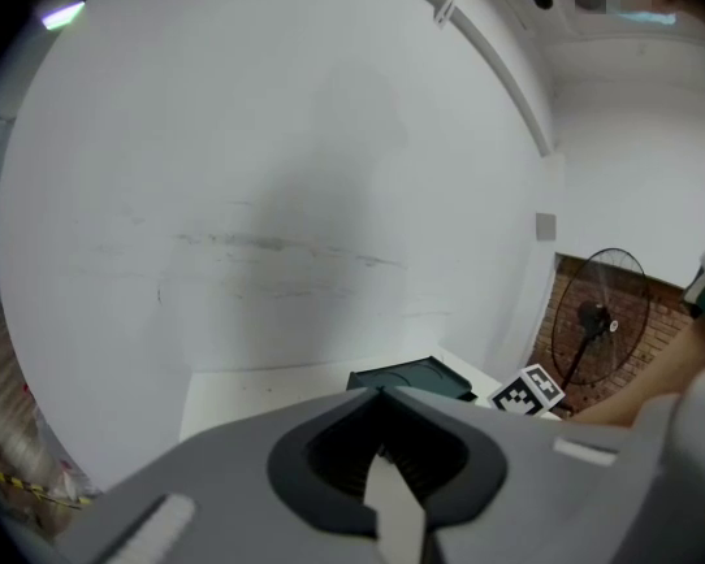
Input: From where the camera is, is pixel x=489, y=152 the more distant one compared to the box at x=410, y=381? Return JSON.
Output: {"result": true}
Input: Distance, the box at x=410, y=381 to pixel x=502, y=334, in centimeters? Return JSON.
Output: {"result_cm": 120.1}
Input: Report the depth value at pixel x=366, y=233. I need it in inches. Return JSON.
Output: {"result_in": 18.4}
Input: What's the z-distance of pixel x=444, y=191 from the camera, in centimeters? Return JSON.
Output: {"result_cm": 55.1}
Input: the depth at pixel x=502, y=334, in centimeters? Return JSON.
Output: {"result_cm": 111.3}
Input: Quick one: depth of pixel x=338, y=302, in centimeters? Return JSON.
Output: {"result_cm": 47.6}
